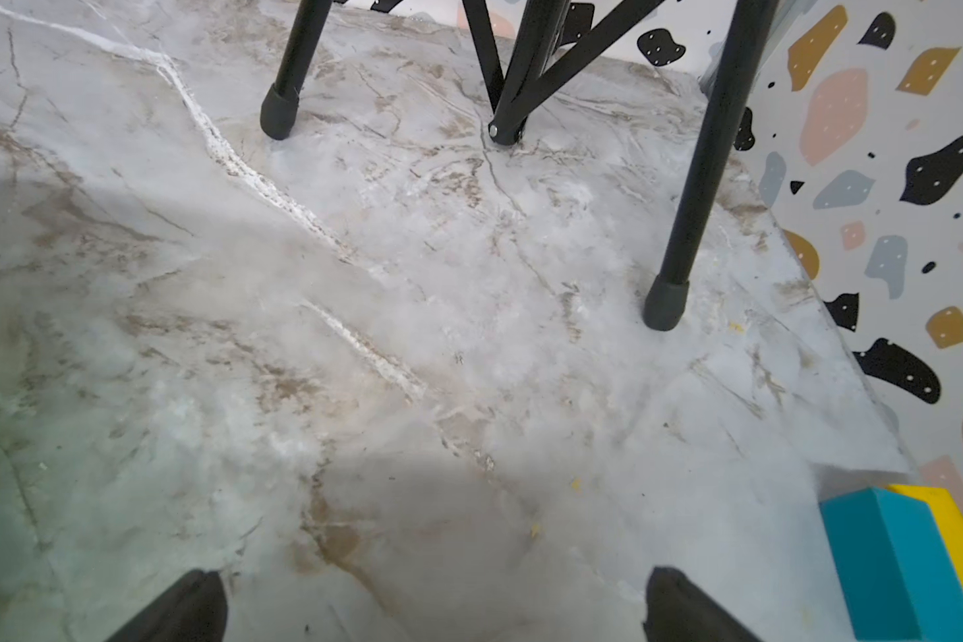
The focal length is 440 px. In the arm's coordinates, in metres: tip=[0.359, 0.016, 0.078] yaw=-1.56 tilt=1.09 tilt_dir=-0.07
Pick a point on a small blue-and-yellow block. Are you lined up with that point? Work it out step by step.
Small blue-and-yellow block: at (899, 580)
Where the gripper would land if lowered vertically: (404, 621)
Error right in the picture: about 0.177 m
Error up in the picture: about 0.014 m
Picture right, in the arm's axes = (cos(yaw), sin(yaw)) = (cos(-1.56), sin(-1.56)) = (0.011, -1.000)
Picture up, in the arm's axes = (-sin(yaw), cos(yaw)) = (1.000, 0.011)
Move = error right * picture right + error up * picture up = 0.177 * (0.011, -1.000) + 0.014 * (1.000, 0.011) = (0.016, -0.177) m
Goal = tip + move = (0.359, 0.016) + (0.016, -0.177) = (0.375, -0.161) m
Length of the move = sqrt(0.016^2 + (-0.177)^2) = 0.178 m
Lined up (within 0.02 m)? 0.178 >= 0.02, so no
